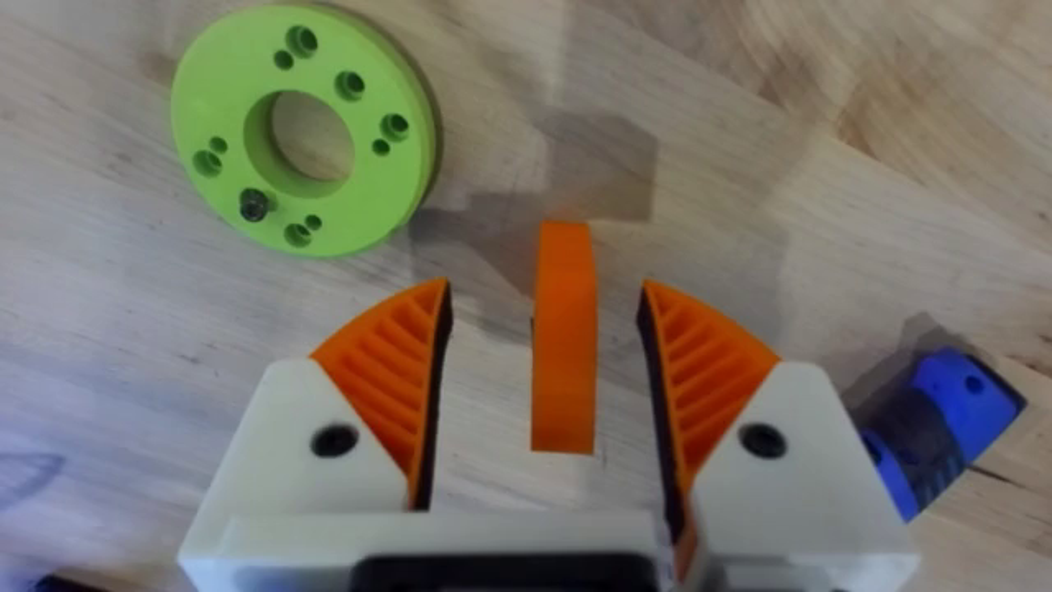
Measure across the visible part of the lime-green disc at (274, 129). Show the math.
Actual span: about 9.1 cm
Opposite edges: (172, 126), (437, 136)
Span in pixels = sqrt((437 - 172)^2 + (136 - 126)^2) = 265 px
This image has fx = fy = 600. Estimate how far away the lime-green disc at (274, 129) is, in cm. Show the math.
Depth = focal length * actual span / span in pixels = 600 * 9.1 / 265 = 20.6 cm
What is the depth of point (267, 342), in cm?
27.7
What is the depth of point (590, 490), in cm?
32.2
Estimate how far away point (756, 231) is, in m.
0.250
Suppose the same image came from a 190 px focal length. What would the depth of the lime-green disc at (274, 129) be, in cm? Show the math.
Depth = focal length * actual span / span in pixels = 190 * 9.1 / 265 = 6.5 cm
